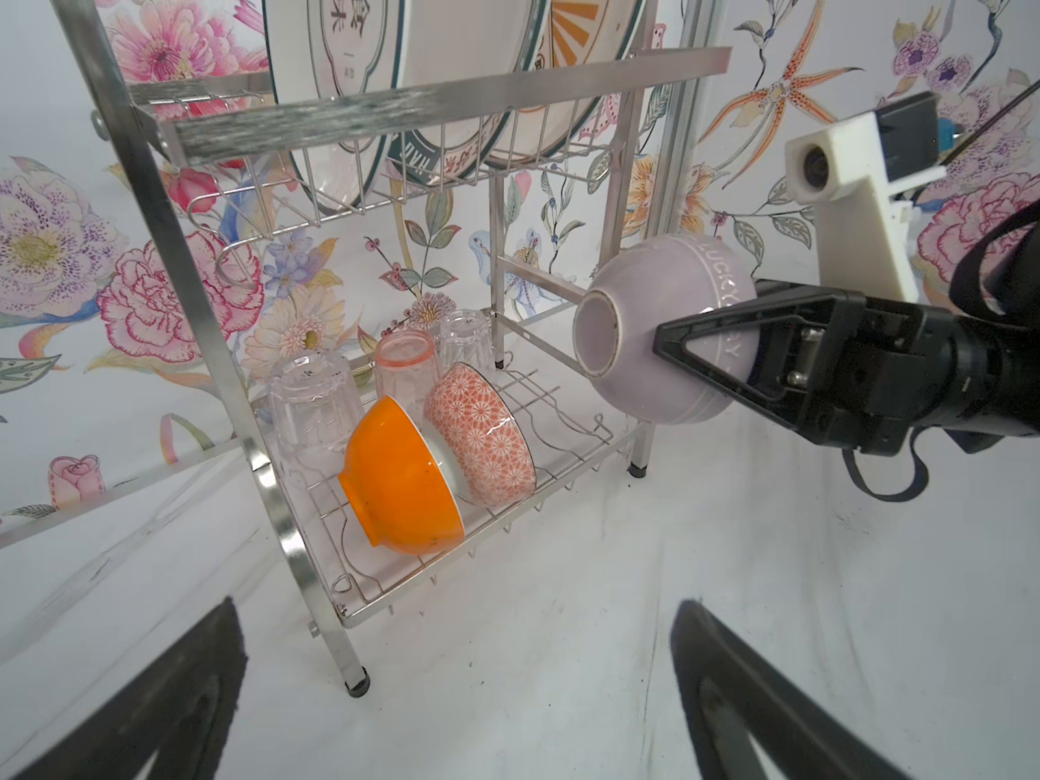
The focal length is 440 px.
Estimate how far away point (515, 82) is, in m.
0.181
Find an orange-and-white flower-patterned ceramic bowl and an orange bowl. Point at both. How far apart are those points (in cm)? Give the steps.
Orange-and-white flower-patterned ceramic bowl: pixel (466, 410), depth ≈ 31.2 cm
Orange bowl: pixel (392, 480), depth ≈ 28.2 cm
Offset in the image plane ≈ 6.2 cm
Depth offset = 31.2 - 28.2 = 3.0 cm
Total distance = sqrt(offset in the image plane^2 + depth offset^2) = sqrt(6.2^2 + 3.0^2) = 6.9 cm
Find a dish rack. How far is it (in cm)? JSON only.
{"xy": [210, 120], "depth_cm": 12.9}
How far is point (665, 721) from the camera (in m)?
0.282
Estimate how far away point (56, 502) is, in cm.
47.4
